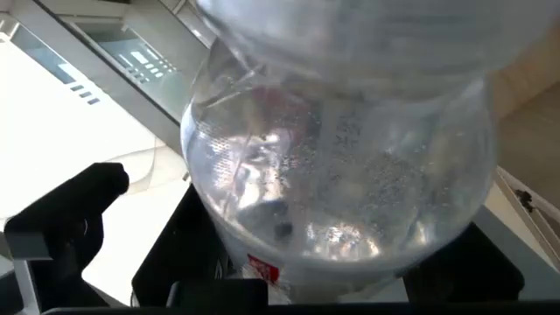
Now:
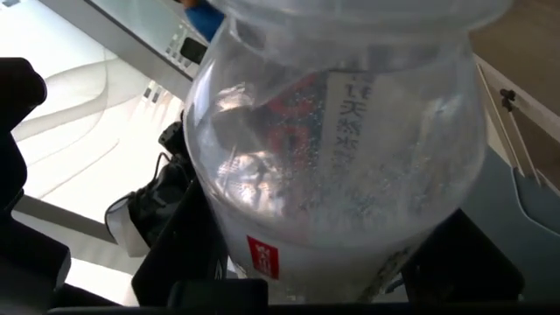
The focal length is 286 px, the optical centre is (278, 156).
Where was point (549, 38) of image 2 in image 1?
[551, 142]
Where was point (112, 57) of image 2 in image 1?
[161, 145]
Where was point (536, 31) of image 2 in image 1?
[539, 136]
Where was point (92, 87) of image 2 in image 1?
[140, 170]
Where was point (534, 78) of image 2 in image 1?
[542, 178]
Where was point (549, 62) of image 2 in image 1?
[554, 164]
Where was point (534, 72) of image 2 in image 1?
[542, 172]
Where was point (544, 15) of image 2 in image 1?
[543, 122]
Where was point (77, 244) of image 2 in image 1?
out of view
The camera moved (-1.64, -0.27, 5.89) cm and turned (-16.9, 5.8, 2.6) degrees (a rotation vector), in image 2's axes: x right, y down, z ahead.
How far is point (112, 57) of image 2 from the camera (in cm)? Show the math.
Same point in image 1: (161, 145)
Lens distortion: small
Without the rotation = (161, 145) rotated by (16.9, -5.8, -2.6) degrees = (115, 61)
Parallax in y = 61 − 57 = 4 px, too small to triangulate
Estimated depth ≈ 110.5 cm
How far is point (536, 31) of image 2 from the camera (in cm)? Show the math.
Same point in image 1: (539, 136)
Lens distortion: small
Without the rotation = (539, 136) rotated by (16.9, -5.8, -2.6) degrees = (503, 41)
Parallax in x = 503 − 536 = -33 px
Pixels from centre = 503 − 278 = 225 px
Depth = (focal length × move right − pixels from centre × move ahead) ÷ parallax = (286 × (-1.64) − 225 × 5.89) ÷ (-33) = (-469.04 − 1325.25) ÷ (-33) = -1794.29 ÷ (-33) = 54.4 cm
